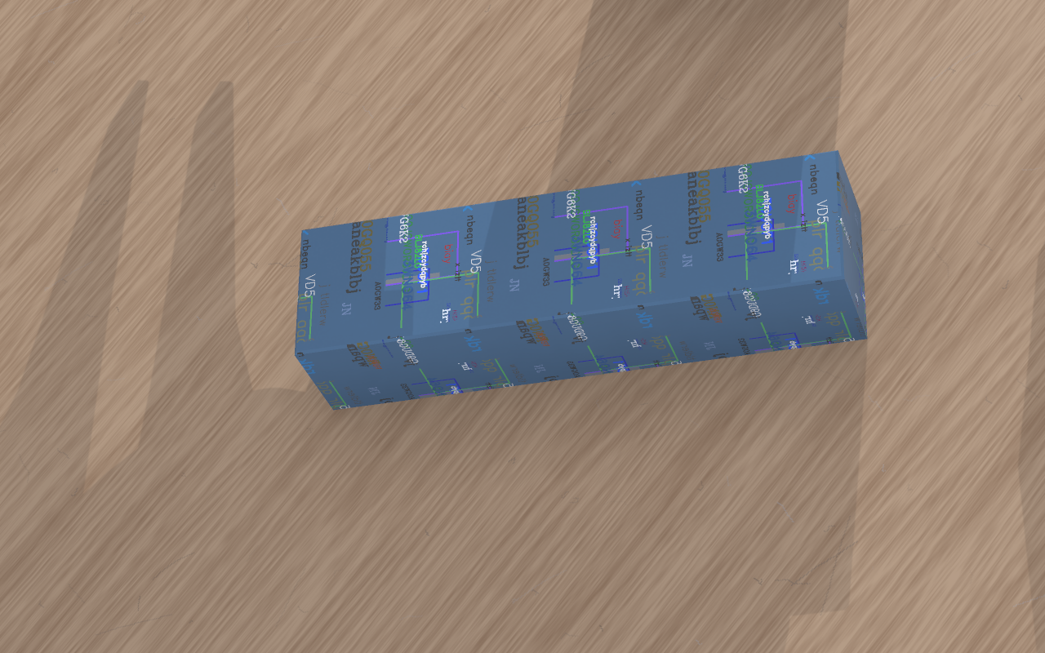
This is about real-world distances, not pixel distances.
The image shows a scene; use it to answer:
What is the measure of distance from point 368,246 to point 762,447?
14.3 centimetres

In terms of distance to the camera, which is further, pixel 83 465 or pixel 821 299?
pixel 83 465

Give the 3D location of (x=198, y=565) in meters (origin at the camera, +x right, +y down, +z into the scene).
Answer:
(-0.105, 0.077, 0.983)

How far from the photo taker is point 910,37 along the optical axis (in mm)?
1007

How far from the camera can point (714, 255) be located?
36.98 inches

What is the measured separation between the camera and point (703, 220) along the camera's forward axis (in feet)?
3.11

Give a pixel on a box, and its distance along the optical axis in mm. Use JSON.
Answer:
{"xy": [583, 282], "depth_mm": 948}

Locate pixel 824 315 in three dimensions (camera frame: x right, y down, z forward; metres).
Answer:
(0.093, -0.003, 0.942)

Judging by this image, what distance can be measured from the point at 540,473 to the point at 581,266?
68mm

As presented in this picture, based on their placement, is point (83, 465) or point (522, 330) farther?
point (83, 465)

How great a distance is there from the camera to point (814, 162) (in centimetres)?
94.6

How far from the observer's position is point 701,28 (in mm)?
1033

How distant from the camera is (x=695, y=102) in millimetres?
1018

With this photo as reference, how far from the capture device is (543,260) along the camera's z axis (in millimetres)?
956

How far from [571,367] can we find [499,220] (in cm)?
5.2

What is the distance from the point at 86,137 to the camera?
1.09 meters

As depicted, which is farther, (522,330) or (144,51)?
(144,51)

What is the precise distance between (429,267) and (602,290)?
0.06 meters
